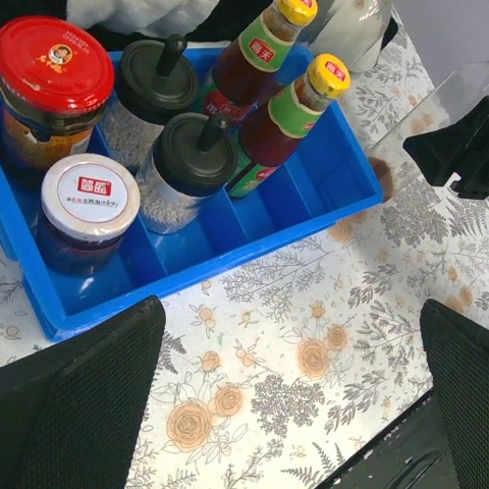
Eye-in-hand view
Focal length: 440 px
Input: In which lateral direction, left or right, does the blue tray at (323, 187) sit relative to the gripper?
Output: right
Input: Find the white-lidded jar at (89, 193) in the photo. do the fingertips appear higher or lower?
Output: Lower.
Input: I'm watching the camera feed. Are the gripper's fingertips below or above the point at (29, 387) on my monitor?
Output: Above.
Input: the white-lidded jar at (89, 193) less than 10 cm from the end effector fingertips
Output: No.
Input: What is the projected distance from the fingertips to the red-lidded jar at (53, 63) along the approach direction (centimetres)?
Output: 17.3
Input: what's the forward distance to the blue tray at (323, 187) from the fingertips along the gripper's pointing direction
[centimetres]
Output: 31.5
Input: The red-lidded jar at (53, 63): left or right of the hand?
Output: left
